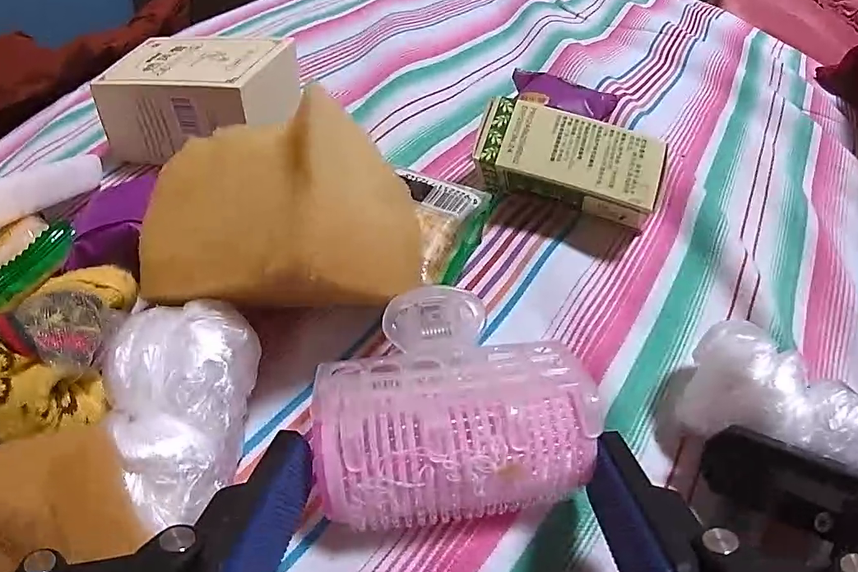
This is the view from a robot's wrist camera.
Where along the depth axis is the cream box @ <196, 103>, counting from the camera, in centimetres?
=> 18.7 centimetres.
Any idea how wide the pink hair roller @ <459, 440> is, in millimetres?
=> 66 millimetres.
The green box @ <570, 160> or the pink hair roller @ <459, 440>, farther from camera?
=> The green box.
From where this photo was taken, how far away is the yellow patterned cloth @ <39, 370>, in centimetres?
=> 9.6 centimetres.
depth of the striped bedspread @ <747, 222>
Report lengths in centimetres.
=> 20.6 centimetres.
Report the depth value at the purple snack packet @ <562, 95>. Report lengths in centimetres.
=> 21.8 centimetres.
